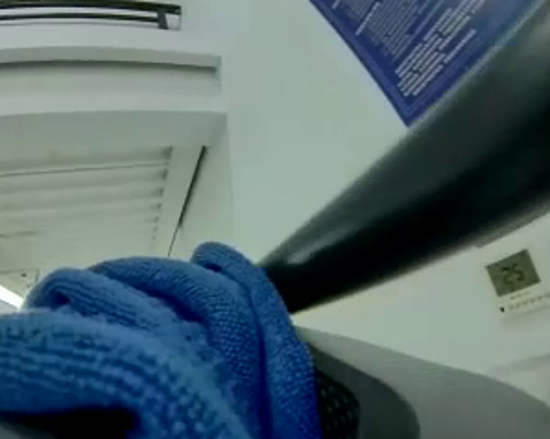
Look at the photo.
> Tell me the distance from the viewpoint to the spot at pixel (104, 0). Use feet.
4.6 ft.
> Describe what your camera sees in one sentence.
A bunched-up blue cloth fills the lower left in front of a thick black bar, with white walls, a white ceiling, part of a dark blue printed sign and a small wall-mounted digital display behind.
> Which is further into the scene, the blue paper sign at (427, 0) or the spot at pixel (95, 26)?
The spot at pixel (95, 26).
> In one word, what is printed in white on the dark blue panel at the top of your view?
Text
